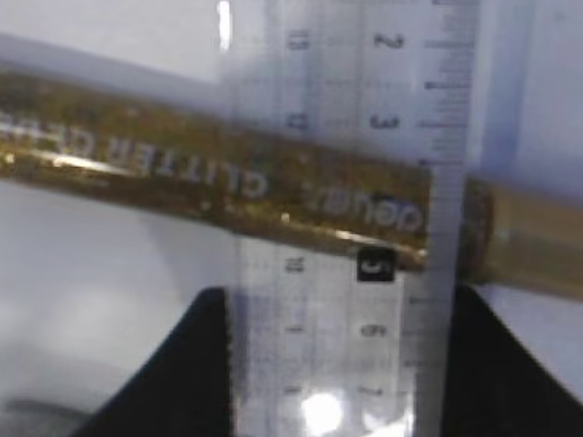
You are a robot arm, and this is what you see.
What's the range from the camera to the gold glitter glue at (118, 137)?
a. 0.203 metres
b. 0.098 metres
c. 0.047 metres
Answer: b.
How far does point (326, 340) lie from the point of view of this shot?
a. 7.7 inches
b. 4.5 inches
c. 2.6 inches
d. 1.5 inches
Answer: b.
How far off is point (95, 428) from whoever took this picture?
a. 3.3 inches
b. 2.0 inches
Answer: a.
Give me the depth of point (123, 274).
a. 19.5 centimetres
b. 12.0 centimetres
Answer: b.
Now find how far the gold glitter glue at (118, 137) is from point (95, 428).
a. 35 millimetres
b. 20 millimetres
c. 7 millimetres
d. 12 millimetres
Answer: a.
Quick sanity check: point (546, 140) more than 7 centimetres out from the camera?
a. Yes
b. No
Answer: a.
